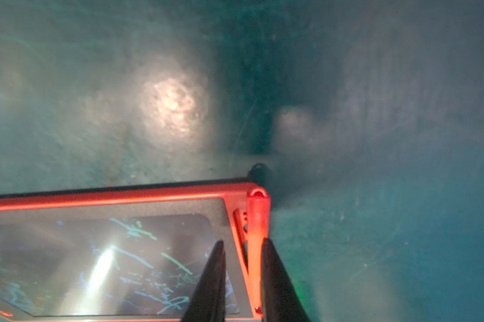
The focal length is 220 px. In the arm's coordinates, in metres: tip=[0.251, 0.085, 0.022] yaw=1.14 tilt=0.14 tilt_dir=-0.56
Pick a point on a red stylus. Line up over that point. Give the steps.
Red stylus: pixel (258, 214)
Going straight down, the gripper lands at: (240, 234)
Gap right in the picture ≈ 0.006 m
Gap up in the picture ≈ 0.017 m
Picture right, in the arm's axes = (cos(yaw), sin(yaw)) = (cos(1.14), sin(1.14)) = (0.418, 0.909)
Picture up, in the arm's axes = (-sin(yaw), cos(yaw)) = (-0.909, 0.418)
Move = gap right × picture right + gap up × picture up = 0.006 × (0.418, 0.909) + 0.017 × (-0.909, 0.418) = (-0.013, 0.013) m
Goal = tip + move = (0.251, 0.085) + (-0.013, 0.013) = (0.238, 0.098) m
Length of the move = √((-0.013)² + 0.013²) = 0.018 m
Lined up before the move (within 0.02 m)? 0.018 < 0.02, so yes
